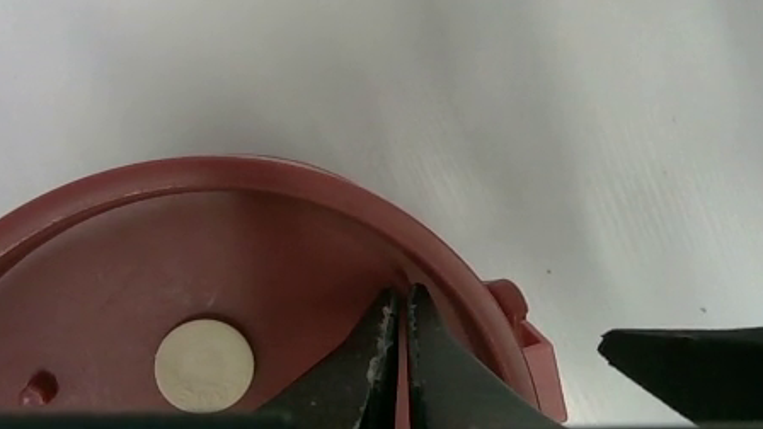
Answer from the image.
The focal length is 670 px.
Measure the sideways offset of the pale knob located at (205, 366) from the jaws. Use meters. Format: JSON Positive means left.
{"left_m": 0.041}
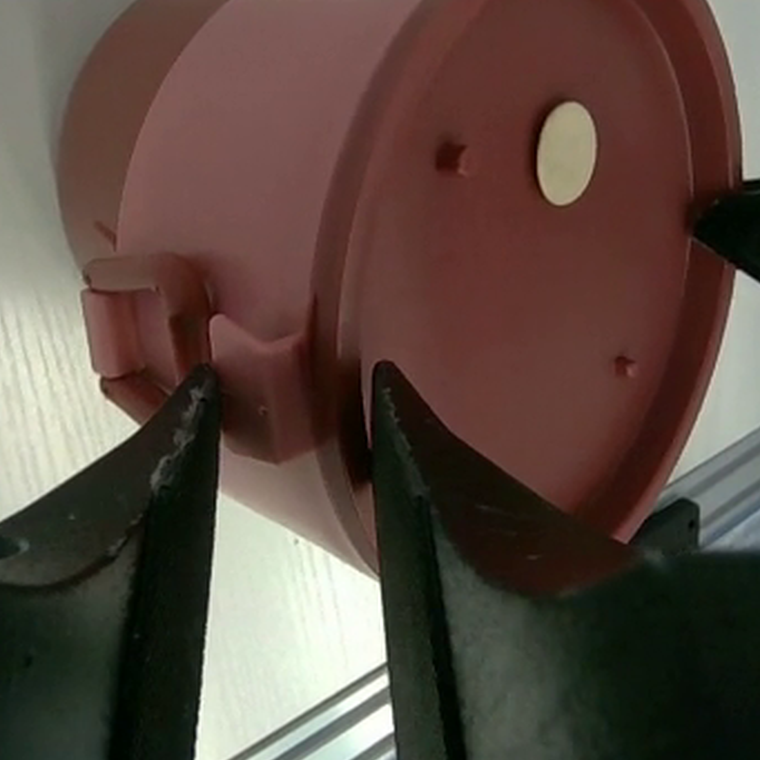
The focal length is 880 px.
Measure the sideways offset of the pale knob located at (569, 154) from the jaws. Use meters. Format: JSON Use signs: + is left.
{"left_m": -0.060}
